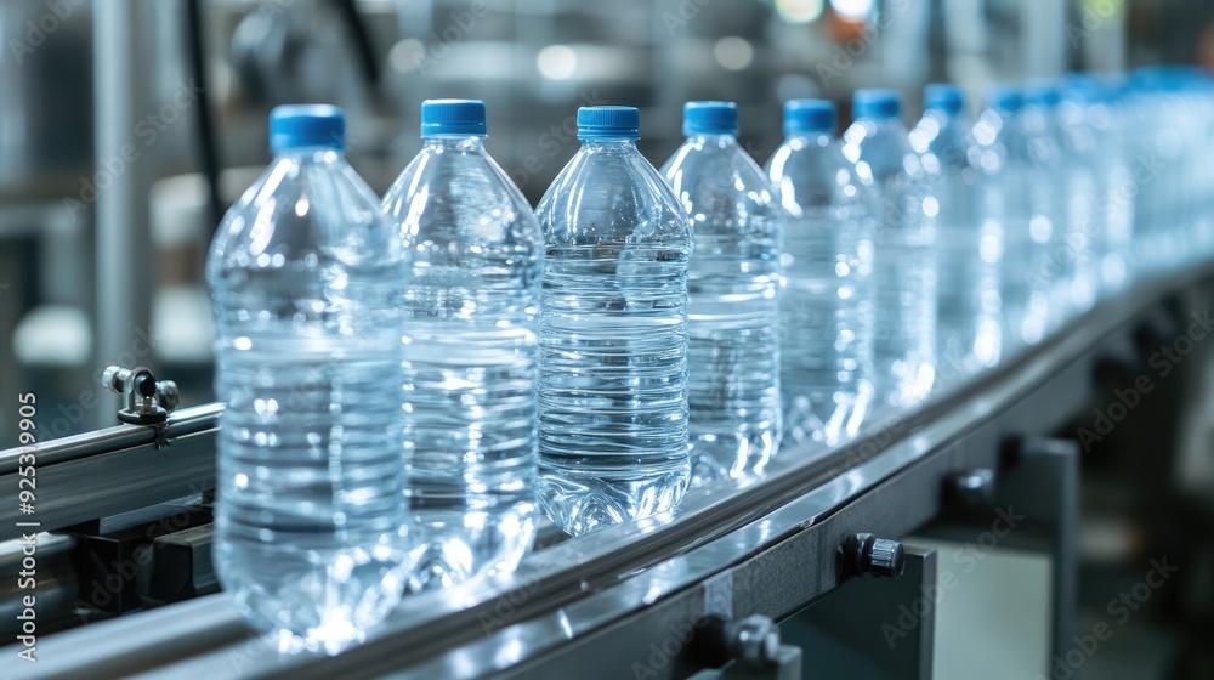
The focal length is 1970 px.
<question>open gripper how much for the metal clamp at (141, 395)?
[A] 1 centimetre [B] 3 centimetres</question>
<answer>B</answer>
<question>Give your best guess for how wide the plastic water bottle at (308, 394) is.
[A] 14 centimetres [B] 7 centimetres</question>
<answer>B</answer>
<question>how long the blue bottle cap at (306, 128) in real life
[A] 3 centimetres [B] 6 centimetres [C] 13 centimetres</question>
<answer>A</answer>
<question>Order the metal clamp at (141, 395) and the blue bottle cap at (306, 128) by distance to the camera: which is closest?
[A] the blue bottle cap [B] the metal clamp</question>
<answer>A</answer>
